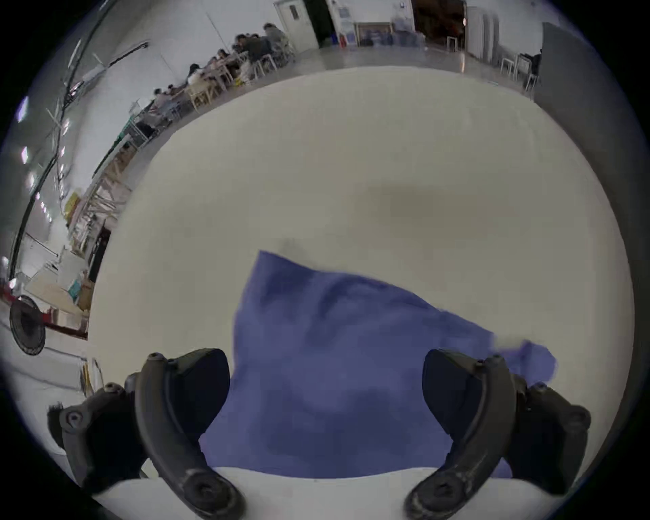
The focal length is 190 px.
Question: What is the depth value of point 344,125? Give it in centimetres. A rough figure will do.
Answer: 30 centimeters

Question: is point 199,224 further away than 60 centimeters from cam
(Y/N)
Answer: N

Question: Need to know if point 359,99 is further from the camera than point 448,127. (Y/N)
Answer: Y

